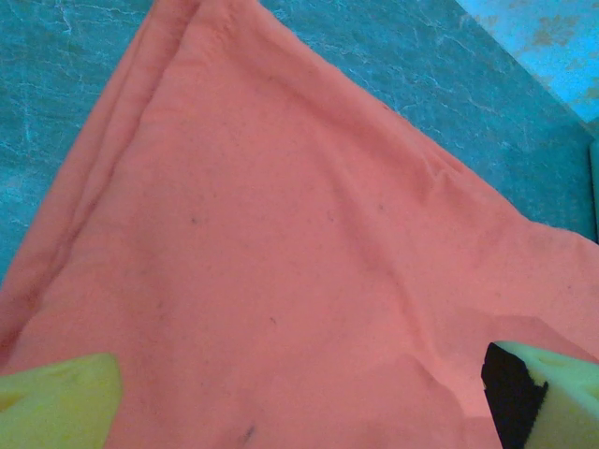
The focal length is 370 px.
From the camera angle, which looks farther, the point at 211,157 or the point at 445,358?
the point at 445,358

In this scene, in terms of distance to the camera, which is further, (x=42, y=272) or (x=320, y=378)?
(x=320, y=378)

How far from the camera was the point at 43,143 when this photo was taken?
0.588ft

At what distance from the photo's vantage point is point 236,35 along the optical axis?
0.771 ft

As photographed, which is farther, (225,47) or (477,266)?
(477,266)

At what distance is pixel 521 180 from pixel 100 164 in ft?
1.427

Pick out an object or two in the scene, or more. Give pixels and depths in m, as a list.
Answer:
- smooth orange cloth (281, 262): 0.223 m

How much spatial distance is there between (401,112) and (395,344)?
0.668 ft

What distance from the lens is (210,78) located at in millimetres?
227

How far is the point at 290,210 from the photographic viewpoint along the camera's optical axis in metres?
0.235

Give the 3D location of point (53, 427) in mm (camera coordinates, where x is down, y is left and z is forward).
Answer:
(39, 47, 71)

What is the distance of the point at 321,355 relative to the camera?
222mm

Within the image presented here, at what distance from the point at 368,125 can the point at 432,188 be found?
7.9 centimetres

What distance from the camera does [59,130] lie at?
0.603 ft

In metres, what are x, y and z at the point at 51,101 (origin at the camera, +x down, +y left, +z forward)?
(-0.063, 0.123, 0.185)

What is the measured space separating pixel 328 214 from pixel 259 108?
8.3 cm

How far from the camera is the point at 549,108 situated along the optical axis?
1.694 ft

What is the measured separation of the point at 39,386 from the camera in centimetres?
7.3
